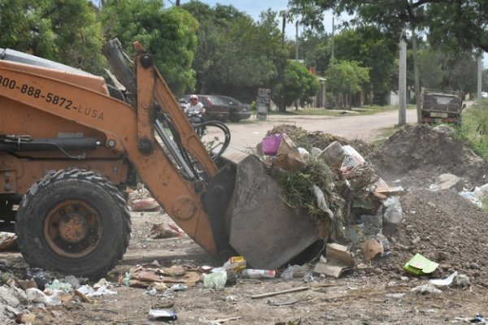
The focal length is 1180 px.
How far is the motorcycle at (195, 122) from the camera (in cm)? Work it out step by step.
Edges: (188, 112), (201, 137)
Physical size ~ 32.6 cm
Size in pixels = sqrt((201 - 188)**2 + (137 - 112)**2) = 28 px
Distance = focal length * physical size / size in pixels = 1180 * 32.6 / 28 = 1373.9 cm
